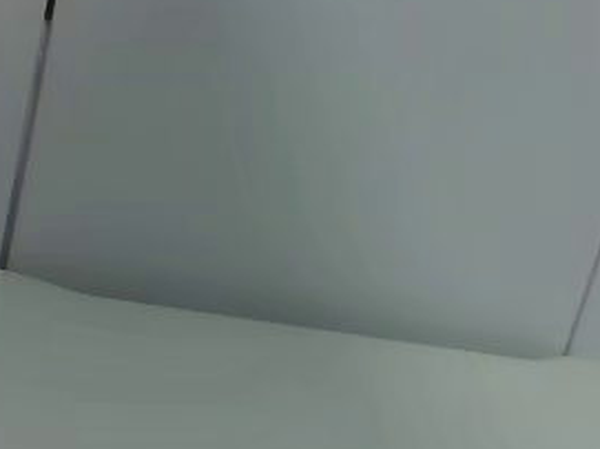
**Question:** Pixel [65, 23] — depth? Tell me briefly.
**Answer:** Roughly 733 mm from the viewpoint.

**Question:** Pixel [76, 63] — depth? Tell me briefly.
**Answer:** Roughly 744 mm from the viewpoint.

**Question:** Pixel [178, 182] — depth? Tell me briefly.
**Answer:** Roughly 783 mm from the viewpoint.

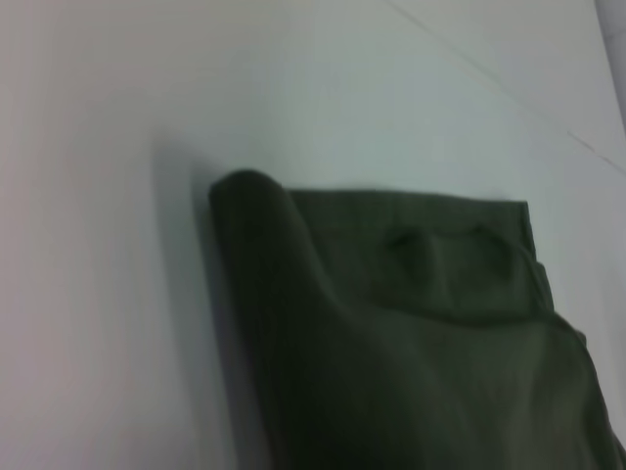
**Question:** Pixel [241, 333] — depth? Tell me briefly.
**Answer:** Roughly 213 mm from the viewpoint.

**Question:** Pixel [260, 108] — depth? Tell me briefly.
**Answer:** Roughly 252 mm from the viewpoint.

**Question:** Pixel [52, 192] — depth? Tell me briefly.
**Answer:** Roughly 176 mm from the viewpoint.

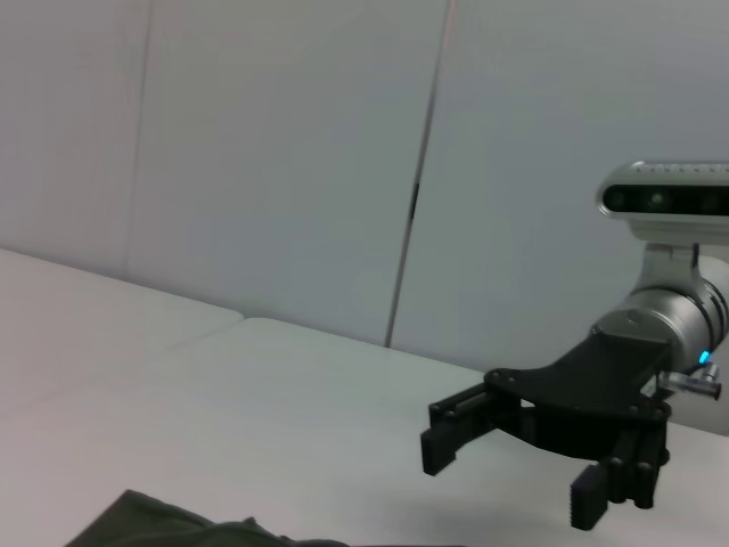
**Question:** Pixel [253, 513] — depth? Tell me briefly.
**Answer:** Roughly 435 mm from the viewpoint.

**Question:** Pixel [443, 500] — depth? Tell me briefly.
**Answer:** Roughly 486 mm from the viewpoint.

**Question:** Pixel [146, 280] — depth? Tell me briefly.
**Answer:** Roughly 921 mm from the viewpoint.

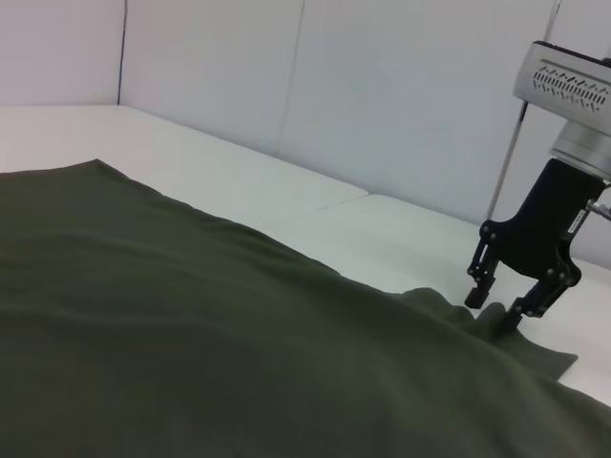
**Question:** The shirt at [192, 334] — depth? Tell me briefly.
**Answer:** Roughly 429 mm from the viewpoint.

**Question:** The pale wall at [382, 95] — depth? Tell me briefly.
**Answer:** Roughly 898 mm from the viewpoint.

**Question:** Pixel [85, 117] — depth? Tell me briefly.
**Answer:** Roughly 1004 mm from the viewpoint.

